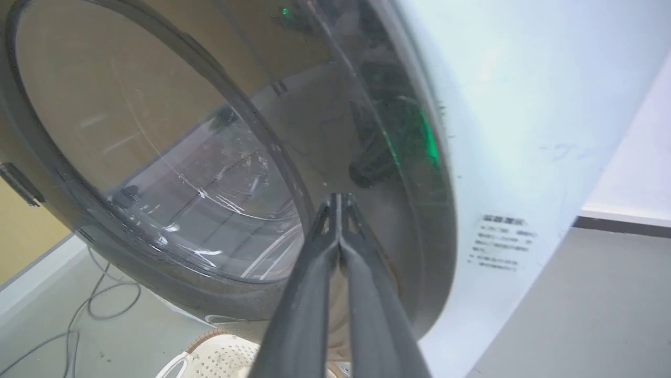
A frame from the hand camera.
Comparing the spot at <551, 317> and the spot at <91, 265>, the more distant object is the spot at <91, 265>.
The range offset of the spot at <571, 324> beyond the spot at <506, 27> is 0.423m.
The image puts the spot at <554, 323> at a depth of 0.525m.
